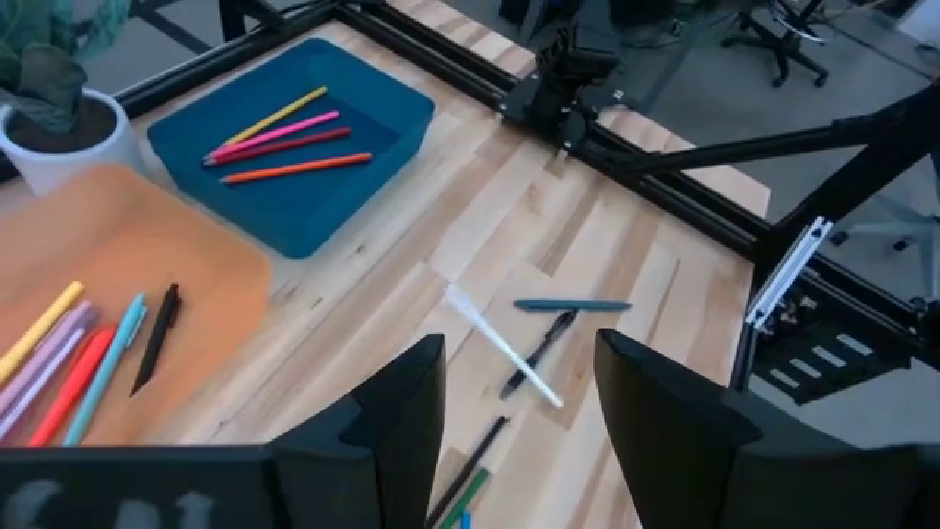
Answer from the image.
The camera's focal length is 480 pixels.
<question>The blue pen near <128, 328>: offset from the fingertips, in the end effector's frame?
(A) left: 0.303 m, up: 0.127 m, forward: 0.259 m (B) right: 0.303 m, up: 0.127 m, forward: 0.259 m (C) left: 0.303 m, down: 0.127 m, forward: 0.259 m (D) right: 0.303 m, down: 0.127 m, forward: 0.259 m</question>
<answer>C</answer>
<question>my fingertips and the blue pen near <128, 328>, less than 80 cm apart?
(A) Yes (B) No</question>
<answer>A</answer>
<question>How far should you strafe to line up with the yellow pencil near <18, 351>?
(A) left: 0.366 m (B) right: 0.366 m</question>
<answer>A</answer>
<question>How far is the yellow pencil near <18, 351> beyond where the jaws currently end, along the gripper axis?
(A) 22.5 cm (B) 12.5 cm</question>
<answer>A</answer>
